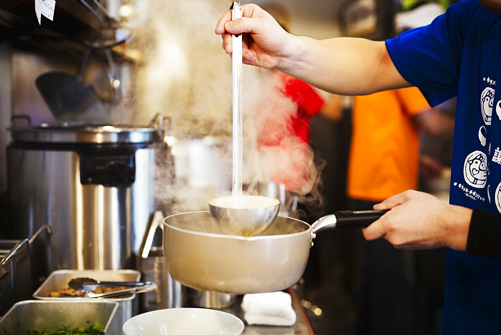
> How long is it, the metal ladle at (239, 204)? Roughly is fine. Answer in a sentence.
Lengthwise, the metal ladle at (239, 204) comes in at around 37 cm.
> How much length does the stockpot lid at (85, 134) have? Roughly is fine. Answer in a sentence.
Along its longest axis, the stockpot lid at (85, 134) measures 34 cm.
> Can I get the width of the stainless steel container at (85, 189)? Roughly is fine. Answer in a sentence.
The real-world width of the stainless steel container at (85, 189) is close to 32 cm.
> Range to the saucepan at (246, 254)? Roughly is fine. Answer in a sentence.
The saucepan at (246, 254) sits 98 cm from the camera.
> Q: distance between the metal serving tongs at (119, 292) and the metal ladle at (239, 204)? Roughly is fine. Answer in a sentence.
The metal serving tongs at (119, 292) and the metal ladle at (239, 204) are 38 cm apart.
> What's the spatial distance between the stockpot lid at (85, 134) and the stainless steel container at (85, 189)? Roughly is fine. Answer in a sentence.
The distance separating the stockpot lid at (85, 134) and the stainless steel container at (85, 189) is roughly 12 cm.
